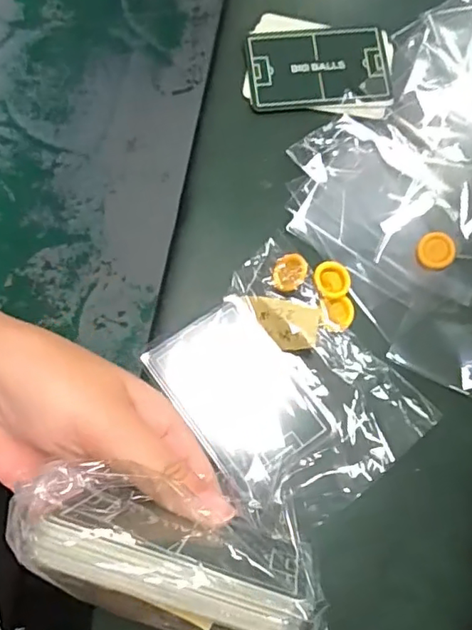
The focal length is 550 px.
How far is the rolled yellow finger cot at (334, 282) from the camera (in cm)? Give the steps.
Endpoints: (312, 278), (351, 278)
True size ~ 2.1 cm
Apparent size = 351 - 312 = 39 px
Depth = focal length * true size / apparent size = 550 * 2.1 / 39 = 29.6 cm
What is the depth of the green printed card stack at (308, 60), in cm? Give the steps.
Endpoints: (246, 56), (392, 56)
True size ~ 8.7 cm
Apparent size = 392 - 246 = 146 px
Depth = focal length * true size / apparent size = 550 * 8.7 / 146 = 32.8 cm
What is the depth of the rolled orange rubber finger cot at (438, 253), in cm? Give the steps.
Endpoints: (415, 251), (457, 251)
True size ~ 2.3 cm
Apparent size = 457 - 415 = 42 px
Depth = focal length * true size / apparent size = 550 * 2.3 / 42 = 30.1 cm
